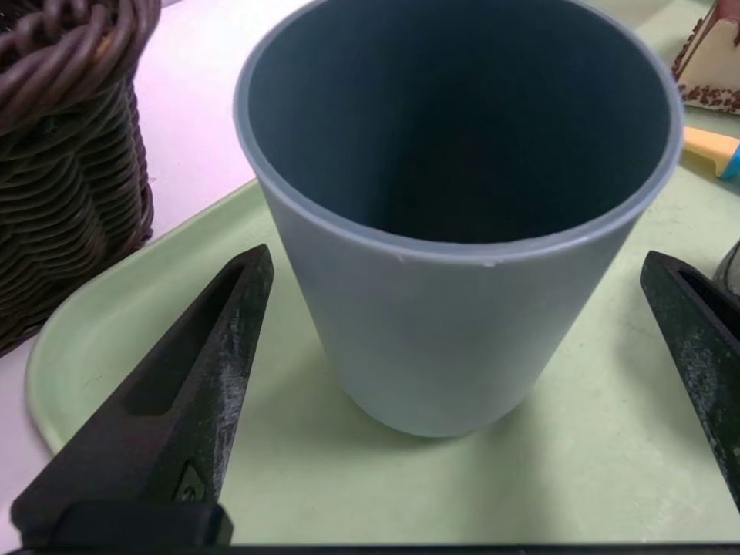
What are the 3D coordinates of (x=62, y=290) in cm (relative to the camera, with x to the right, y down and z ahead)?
(-10.3, 0.5, 17.7)

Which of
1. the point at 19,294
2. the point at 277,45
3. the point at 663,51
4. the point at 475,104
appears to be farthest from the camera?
the point at 663,51

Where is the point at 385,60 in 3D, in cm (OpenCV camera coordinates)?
(0.4, -4.8, 11.0)

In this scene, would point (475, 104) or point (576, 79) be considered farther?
point (475, 104)

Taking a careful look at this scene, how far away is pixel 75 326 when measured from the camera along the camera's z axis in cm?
17.6

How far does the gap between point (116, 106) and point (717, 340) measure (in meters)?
0.143

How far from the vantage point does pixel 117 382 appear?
0.169 m

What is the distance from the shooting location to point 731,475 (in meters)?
0.083

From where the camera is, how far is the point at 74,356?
6.82 inches

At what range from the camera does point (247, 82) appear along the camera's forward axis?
0.082 meters

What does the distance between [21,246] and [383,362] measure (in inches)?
4.47

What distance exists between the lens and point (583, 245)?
0.066m

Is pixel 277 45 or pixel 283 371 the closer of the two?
pixel 277 45

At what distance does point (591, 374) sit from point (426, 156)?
91 millimetres

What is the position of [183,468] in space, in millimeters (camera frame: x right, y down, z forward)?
(-28, 28, 76)

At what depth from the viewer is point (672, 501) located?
0.445ft

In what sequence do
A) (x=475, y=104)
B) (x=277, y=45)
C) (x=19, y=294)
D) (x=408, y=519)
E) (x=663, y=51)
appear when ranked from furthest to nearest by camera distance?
(x=663, y=51), (x=19, y=294), (x=408, y=519), (x=475, y=104), (x=277, y=45)

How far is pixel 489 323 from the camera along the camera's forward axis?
0.079 metres

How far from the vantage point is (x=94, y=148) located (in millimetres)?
138

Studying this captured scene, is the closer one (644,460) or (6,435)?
(644,460)

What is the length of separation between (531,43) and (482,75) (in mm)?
14

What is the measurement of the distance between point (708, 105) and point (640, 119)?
0.605 ft

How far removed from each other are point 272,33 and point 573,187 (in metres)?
0.070
